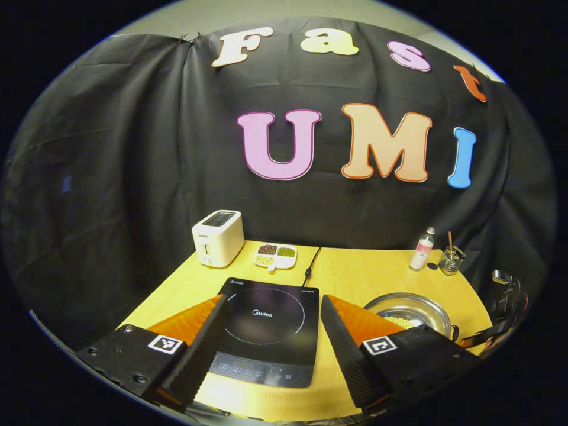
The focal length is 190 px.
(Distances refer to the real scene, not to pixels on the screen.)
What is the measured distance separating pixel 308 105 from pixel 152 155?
0.635 m

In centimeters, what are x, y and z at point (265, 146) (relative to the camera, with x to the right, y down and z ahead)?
(-6.6, -27.4, 64.3)

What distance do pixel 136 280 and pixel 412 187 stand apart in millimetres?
1171

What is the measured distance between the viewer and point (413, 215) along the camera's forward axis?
633 mm

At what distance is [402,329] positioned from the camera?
0.253ft

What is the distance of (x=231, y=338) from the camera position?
0.957ft

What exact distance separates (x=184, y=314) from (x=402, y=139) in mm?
749

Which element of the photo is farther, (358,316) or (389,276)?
(389,276)

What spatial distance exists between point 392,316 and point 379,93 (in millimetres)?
801

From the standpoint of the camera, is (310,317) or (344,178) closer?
(310,317)

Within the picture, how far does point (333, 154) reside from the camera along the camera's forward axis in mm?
609

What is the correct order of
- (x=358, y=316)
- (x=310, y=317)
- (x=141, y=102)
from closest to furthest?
1. (x=358, y=316)
2. (x=310, y=317)
3. (x=141, y=102)

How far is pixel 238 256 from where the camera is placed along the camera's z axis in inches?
27.14

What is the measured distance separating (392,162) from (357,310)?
62.8 centimetres

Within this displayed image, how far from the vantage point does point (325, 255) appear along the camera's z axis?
70.6 centimetres

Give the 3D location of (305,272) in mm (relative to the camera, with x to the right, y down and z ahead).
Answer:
(70, 214, 572)

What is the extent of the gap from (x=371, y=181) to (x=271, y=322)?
0.593 m

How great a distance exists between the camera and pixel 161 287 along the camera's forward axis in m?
0.471

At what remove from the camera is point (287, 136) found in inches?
24.20

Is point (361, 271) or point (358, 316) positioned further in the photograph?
point (361, 271)

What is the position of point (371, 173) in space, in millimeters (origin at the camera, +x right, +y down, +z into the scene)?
(308, -161, 604)

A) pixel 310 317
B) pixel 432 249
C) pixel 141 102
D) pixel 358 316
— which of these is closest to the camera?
pixel 358 316

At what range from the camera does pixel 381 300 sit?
357mm
